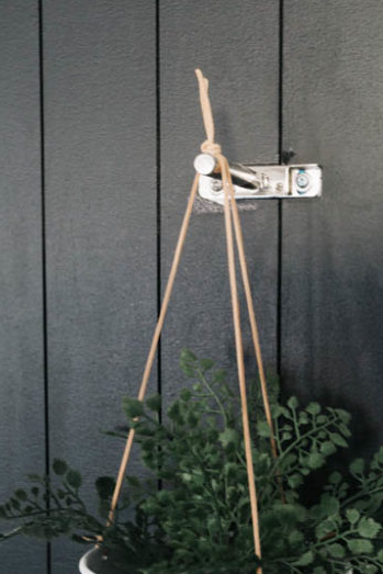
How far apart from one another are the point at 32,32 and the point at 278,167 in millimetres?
373

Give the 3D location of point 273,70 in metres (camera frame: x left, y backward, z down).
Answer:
(-0.10, -1.15, -0.26)

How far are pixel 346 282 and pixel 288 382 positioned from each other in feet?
0.46

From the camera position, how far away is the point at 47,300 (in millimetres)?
1214

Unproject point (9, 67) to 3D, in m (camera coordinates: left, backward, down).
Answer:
(0.23, -1.25, -0.28)

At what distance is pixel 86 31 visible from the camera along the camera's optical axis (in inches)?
48.0

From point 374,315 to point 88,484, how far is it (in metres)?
0.42

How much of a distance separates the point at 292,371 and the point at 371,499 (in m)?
0.21

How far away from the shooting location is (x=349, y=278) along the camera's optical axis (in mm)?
1119

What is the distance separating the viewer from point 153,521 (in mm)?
1033

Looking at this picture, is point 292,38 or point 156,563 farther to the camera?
point 292,38

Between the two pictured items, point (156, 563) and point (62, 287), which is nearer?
point (156, 563)

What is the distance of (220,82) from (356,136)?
0.18m

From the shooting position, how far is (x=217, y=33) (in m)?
1.17

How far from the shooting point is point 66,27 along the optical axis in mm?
1227

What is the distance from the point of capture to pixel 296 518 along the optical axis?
873 mm

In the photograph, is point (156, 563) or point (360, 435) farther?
point (360, 435)

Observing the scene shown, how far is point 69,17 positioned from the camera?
1.23 meters

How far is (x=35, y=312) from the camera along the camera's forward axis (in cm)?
122

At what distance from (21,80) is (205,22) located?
251 millimetres

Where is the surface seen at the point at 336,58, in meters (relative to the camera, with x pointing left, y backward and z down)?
(-0.17, -1.14, -0.27)
